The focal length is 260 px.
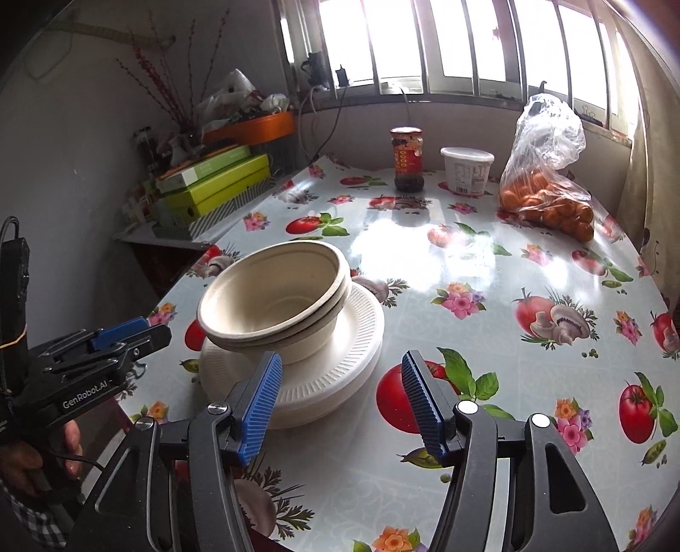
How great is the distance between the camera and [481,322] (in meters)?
0.232

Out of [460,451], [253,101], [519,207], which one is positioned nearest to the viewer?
[460,451]

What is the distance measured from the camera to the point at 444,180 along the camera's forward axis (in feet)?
1.860

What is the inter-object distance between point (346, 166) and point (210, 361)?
2.199 feet

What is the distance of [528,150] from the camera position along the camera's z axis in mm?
328

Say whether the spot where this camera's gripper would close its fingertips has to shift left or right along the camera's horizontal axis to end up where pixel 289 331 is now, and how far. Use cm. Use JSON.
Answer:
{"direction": "left", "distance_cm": 3.3}

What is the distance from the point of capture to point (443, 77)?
526mm

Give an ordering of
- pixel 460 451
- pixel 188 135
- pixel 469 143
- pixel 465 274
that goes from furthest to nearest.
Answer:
pixel 188 135 > pixel 469 143 > pixel 465 274 > pixel 460 451

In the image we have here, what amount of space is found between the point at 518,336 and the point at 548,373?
5.1cm

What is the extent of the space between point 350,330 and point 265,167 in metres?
0.621

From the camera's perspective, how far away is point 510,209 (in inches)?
15.31

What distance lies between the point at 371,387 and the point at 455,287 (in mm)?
152

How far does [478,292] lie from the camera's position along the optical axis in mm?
263

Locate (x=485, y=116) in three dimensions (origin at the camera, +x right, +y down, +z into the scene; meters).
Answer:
(0.383, -0.450, 0.496)

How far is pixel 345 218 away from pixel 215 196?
33.2cm

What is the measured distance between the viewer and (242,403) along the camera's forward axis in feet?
0.260

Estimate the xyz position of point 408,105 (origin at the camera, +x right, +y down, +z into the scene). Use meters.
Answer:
(0.190, -0.503, 0.571)

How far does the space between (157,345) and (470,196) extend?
569 mm

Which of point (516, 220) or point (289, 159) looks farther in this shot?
point (289, 159)

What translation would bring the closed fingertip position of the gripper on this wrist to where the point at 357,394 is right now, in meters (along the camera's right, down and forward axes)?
(0.014, 0.049, 0.070)

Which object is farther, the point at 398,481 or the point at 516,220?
the point at 516,220

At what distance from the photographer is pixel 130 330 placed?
17.2cm

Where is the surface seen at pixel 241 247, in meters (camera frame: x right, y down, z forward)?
(-0.171, -0.072, 0.430)

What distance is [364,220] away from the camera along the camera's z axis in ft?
1.424

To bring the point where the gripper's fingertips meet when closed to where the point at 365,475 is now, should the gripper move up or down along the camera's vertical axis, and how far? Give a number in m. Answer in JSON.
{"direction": "down", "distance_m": 0.093}

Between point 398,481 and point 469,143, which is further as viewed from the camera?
point 469,143

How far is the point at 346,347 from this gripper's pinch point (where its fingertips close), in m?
0.082
